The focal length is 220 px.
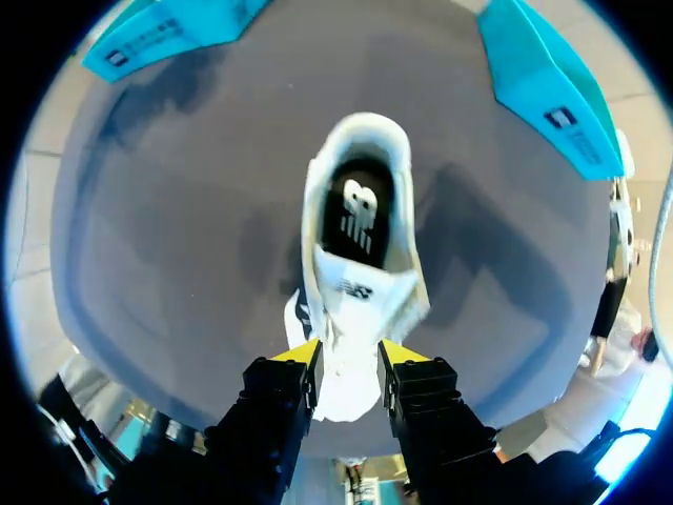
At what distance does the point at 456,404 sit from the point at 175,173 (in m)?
0.325

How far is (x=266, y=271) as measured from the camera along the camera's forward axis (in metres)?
0.223

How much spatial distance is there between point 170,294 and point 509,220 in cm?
46.8

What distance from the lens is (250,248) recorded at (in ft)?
0.713

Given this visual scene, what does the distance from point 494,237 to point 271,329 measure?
30.6 centimetres

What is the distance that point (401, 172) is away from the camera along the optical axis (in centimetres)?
13.1

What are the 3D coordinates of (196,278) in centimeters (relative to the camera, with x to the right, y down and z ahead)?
(-18.1, 2.2, 21.2)

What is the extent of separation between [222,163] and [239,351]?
0.222m

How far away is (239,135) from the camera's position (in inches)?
7.76

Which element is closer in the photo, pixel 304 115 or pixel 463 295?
pixel 304 115

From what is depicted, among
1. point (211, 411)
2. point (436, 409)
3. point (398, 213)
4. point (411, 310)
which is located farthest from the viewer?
point (211, 411)

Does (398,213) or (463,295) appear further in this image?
(463,295)

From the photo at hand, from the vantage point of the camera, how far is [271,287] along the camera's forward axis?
0.740 feet

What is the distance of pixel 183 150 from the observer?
188 mm

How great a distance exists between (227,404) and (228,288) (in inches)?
7.35

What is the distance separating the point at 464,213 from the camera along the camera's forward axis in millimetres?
244

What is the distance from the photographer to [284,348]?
23.5cm

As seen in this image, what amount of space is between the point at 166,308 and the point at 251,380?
0.240 metres

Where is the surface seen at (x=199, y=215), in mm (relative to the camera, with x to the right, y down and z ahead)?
(-171, -49, 203)

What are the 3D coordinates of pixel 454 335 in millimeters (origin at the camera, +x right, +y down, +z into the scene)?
(141, 103, 266)

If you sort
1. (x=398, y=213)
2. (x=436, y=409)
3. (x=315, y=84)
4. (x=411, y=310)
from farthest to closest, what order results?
(x=315, y=84), (x=398, y=213), (x=411, y=310), (x=436, y=409)

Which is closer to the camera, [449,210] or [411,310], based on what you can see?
[411,310]

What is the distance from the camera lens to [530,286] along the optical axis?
0.279m
